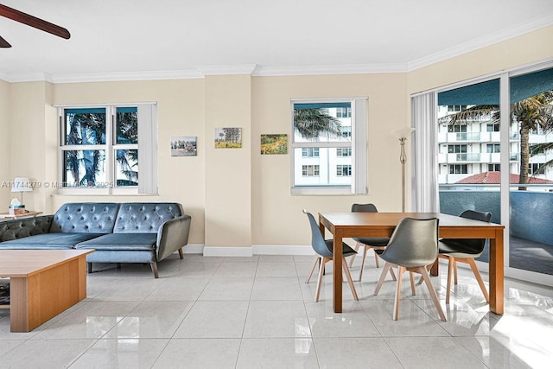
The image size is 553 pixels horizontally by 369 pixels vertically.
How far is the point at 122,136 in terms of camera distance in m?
5.05

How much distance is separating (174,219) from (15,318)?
1.86 metres

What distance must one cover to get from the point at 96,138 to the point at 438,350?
5.46m

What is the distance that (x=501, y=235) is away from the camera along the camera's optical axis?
259 centimetres

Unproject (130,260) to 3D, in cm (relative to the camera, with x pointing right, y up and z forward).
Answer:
(-175, -91, 362)

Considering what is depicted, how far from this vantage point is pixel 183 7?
307 cm

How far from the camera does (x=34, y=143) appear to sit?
4871 mm

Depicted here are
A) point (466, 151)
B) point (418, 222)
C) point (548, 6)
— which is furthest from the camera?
point (466, 151)

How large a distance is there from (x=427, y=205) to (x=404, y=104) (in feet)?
5.14

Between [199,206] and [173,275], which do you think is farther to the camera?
[199,206]

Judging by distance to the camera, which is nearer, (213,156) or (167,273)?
(167,273)

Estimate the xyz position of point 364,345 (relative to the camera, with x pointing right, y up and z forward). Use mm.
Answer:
(615, -1126, 2117)

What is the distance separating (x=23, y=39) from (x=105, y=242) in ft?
8.91

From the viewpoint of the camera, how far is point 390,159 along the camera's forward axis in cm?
468

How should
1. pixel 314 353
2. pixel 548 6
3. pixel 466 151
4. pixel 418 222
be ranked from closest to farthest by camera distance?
pixel 314 353
pixel 418 222
pixel 548 6
pixel 466 151

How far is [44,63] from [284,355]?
5186 mm

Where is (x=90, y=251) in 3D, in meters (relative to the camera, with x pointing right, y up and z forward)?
(-1.87, -0.67, 3.03)

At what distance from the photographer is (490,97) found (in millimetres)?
3877

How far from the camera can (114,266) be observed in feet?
13.5

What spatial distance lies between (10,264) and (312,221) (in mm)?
2631

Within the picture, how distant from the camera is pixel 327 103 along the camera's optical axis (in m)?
4.86

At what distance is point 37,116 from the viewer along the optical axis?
16.0 feet

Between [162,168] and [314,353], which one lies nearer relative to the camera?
[314,353]
